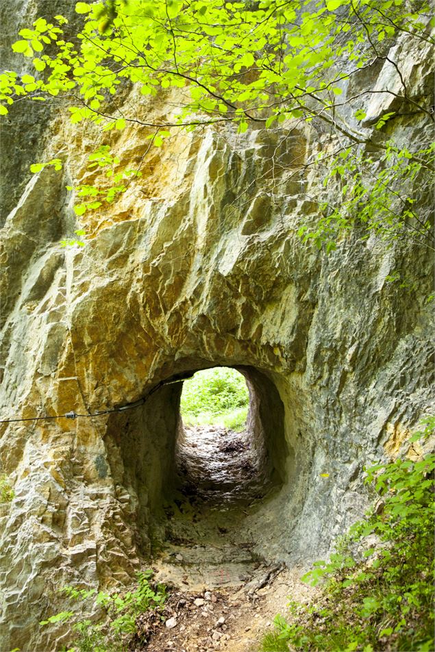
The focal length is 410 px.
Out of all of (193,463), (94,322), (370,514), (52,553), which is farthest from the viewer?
(193,463)

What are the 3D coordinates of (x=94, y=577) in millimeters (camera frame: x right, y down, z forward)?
(-1383, 2831, 4586)

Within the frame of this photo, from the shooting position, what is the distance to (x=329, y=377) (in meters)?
4.61

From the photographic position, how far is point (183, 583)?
16.8ft

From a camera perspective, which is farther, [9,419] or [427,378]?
[9,419]

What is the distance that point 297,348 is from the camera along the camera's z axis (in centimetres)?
489

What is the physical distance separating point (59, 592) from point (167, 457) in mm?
3800

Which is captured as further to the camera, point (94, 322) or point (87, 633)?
point (94, 322)

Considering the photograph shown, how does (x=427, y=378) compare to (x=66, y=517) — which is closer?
(x=427, y=378)

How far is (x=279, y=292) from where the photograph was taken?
16.3 ft

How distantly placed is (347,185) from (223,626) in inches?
189

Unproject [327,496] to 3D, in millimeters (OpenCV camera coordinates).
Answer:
(1306, 2029, 4848)

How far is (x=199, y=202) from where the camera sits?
5094mm

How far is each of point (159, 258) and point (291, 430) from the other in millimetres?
3487

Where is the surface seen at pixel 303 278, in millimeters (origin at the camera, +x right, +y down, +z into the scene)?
(995, -549, 4688)

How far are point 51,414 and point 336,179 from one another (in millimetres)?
4557

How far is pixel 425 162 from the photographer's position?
12.2 feet

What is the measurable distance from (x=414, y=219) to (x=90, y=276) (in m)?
3.85

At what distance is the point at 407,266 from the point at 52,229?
188 inches

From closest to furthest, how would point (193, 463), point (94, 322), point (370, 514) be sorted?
1. point (370, 514)
2. point (94, 322)
3. point (193, 463)

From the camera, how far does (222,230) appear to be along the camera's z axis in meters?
5.02

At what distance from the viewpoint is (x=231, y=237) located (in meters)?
4.96

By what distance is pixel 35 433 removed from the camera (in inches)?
209
